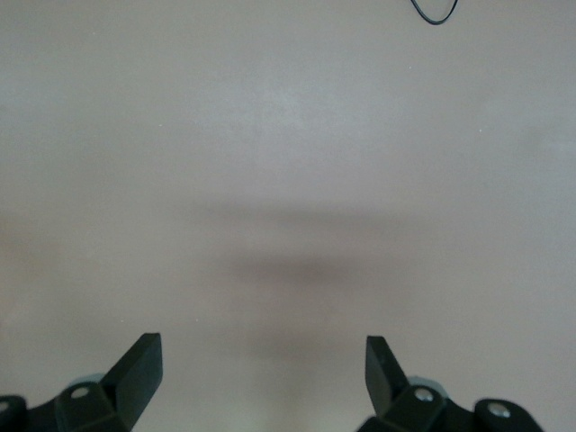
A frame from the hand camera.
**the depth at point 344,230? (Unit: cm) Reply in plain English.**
Somewhere near 58.4 centimetres.

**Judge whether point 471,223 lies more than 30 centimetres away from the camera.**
Yes

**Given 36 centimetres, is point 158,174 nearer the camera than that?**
No

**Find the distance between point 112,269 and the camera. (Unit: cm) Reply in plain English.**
Estimated at 59.3 centimetres.

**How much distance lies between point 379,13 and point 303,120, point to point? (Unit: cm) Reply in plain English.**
Roughly 18.6 centimetres in a straight line.

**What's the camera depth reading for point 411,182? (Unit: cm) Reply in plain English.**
Roughly 56.7 centimetres from the viewpoint.

